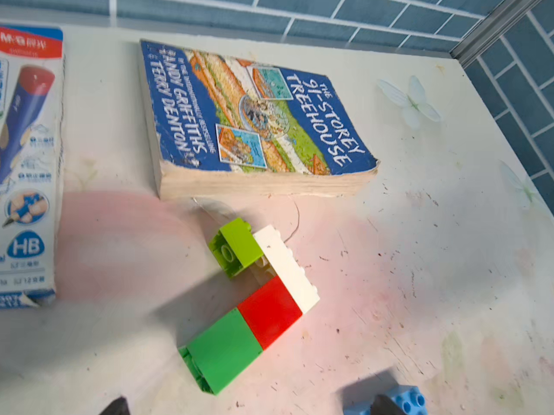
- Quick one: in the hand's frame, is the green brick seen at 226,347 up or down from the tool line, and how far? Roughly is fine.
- down by 2 in
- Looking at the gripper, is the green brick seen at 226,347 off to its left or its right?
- left
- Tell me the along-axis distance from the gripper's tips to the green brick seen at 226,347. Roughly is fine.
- 3 in
